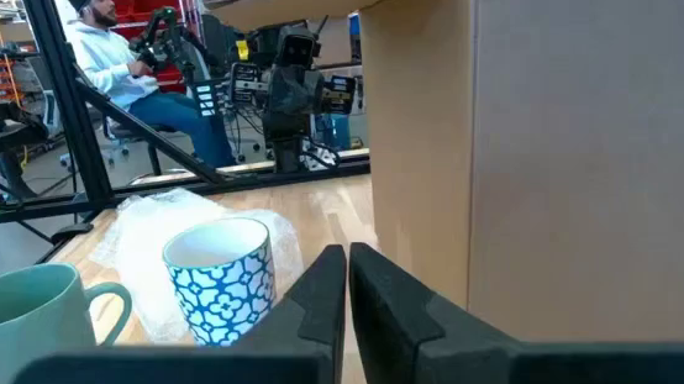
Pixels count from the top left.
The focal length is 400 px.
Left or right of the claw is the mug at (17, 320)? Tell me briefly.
Easy: left.
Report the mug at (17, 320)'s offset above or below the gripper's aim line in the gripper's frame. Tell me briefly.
Move 11.7 cm down.
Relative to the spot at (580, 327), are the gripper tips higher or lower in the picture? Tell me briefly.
In the picture, the gripper tips appear higher than the spot at (580, 327).
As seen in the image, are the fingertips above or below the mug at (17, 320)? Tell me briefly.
The fingertips appear above the mug at (17, 320) in the image.
